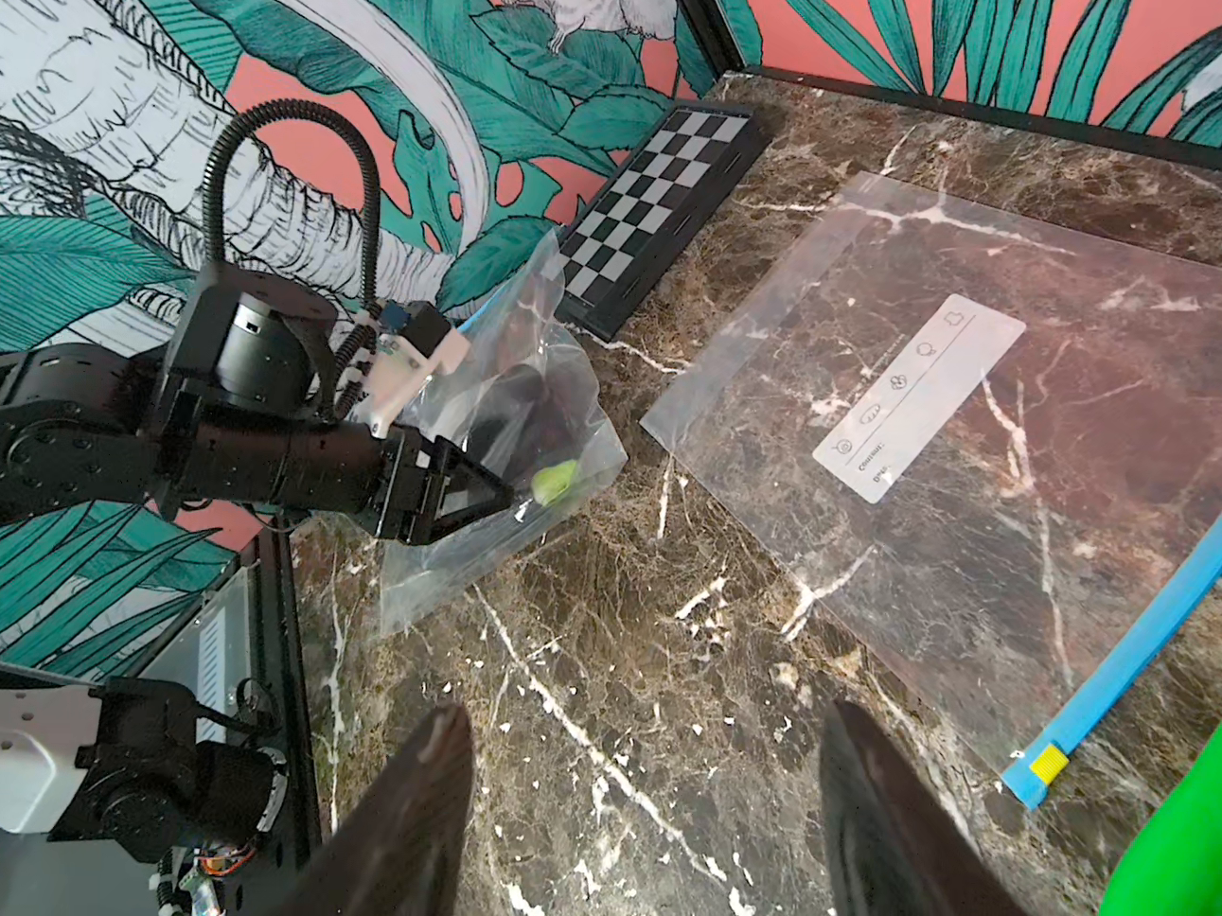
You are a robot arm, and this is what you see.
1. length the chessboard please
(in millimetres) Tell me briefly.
It's 251 mm long.
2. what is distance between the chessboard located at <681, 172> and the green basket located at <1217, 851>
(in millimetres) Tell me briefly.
Just about 538 mm.
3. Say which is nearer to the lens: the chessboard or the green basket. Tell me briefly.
The green basket, by the look of it.
